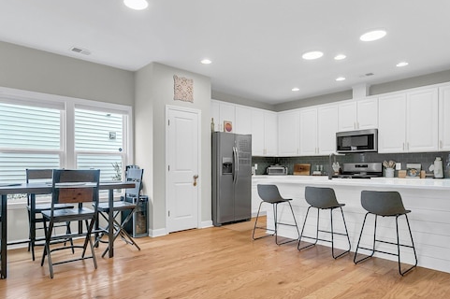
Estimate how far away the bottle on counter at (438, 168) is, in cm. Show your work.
Edges: (437, 156), (438, 178)
Actual span ≈ 36.4 cm
Span in the image = √((438 − 437)² + (178 − 156)²) = 22 px
Focal length ≈ 300 px
Depth = focal length × actual span / span in the image = 300 × 36.4 / 22 = 496.4 cm
